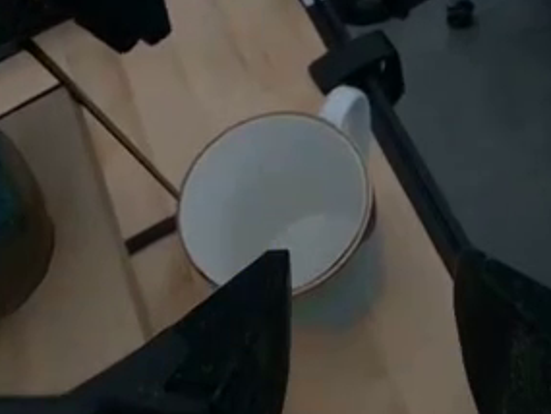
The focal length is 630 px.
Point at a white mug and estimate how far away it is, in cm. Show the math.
Position in the image: (281, 202)
Endpoints: (180, 237), (369, 175)
Size in pixels = √((369 - 180)² + (237 - 175)²) = 199 px
Real size ≈ 9.3 cm
Distance = focal length × real size / size in pixels = 630 × 9.3 / 199 = 29.4 cm
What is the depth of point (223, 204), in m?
0.306
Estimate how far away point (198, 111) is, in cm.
47.4
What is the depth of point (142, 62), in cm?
50.5
